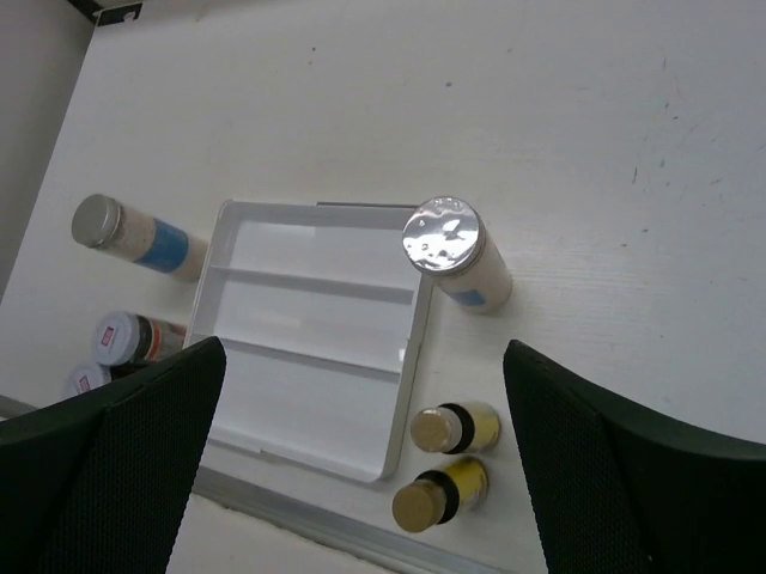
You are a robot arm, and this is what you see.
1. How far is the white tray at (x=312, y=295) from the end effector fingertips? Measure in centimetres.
38.8
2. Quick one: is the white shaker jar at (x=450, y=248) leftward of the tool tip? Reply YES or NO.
NO
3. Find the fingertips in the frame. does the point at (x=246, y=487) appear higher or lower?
lower
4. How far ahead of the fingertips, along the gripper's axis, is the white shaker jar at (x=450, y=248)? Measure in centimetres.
15.0
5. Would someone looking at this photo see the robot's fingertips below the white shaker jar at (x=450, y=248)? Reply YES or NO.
YES
